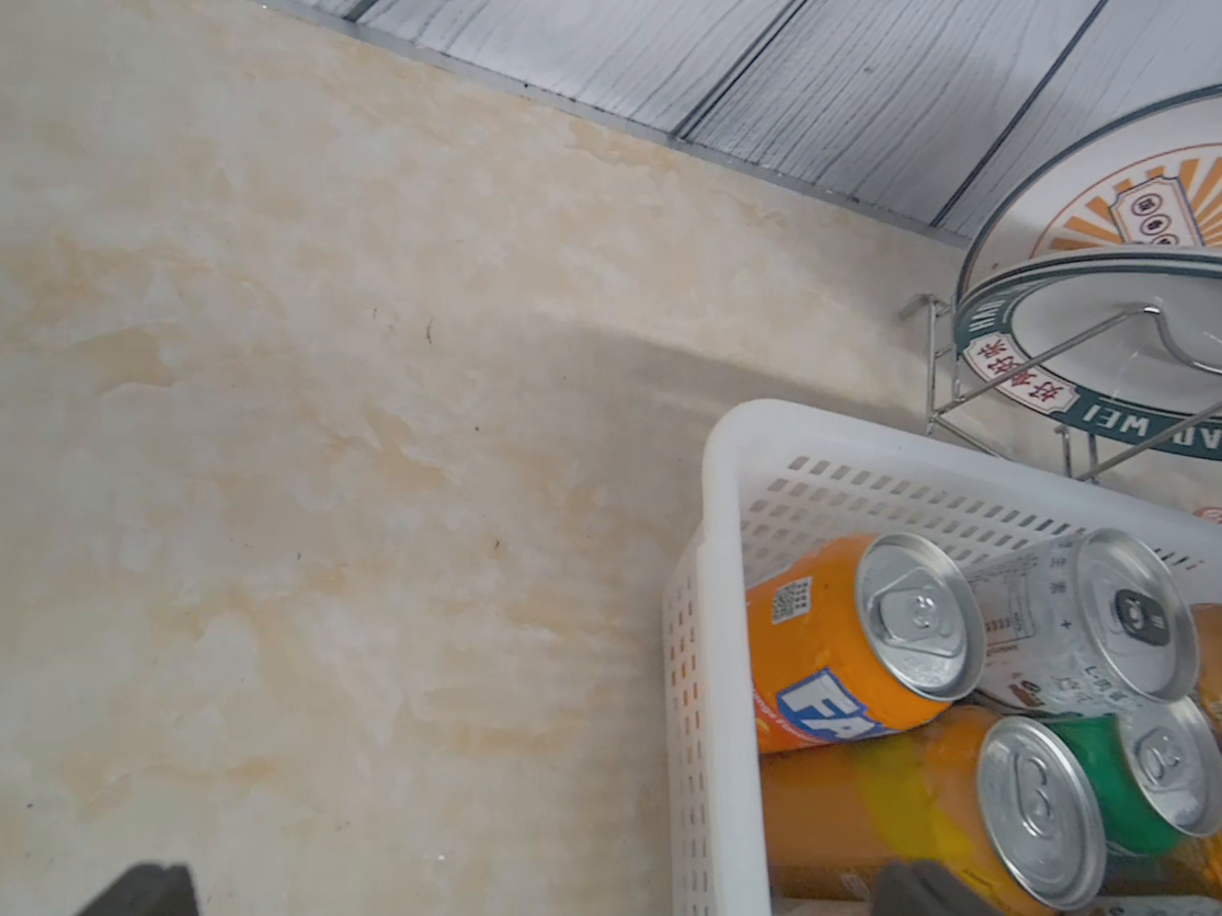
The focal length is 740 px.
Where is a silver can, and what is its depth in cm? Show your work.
Position in the image: (1091, 630)
Edge pixels: (984, 633), (1189, 613)
Span in the image = sqrt((1189 - 984)**2 + (633 - 613)**2) = 206 px
Physical span ~ 6.9 cm
Depth = focal length * physical span / span in the image = 740 * 6.9 / 206 = 24.8 cm
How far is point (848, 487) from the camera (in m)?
0.307
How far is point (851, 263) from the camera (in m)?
0.504
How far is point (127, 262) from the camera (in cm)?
32.2
